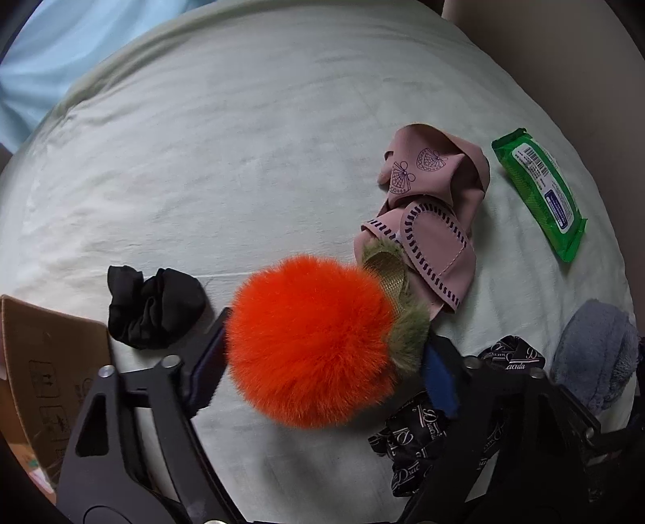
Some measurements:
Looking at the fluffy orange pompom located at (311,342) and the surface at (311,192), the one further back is the surface at (311,192).
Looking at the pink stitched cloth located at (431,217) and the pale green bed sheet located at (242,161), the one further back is the pale green bed sheet.
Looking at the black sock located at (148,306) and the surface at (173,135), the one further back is the surface at (173,135).
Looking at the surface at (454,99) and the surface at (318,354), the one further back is the surface at (454,99).
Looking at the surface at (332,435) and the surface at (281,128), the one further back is the surface at (281,128).
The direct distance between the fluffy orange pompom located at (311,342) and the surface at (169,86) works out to 0.332 metres.
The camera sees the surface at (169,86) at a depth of 0.218 metres.
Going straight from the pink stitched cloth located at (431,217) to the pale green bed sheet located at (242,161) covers 0.136 metres.
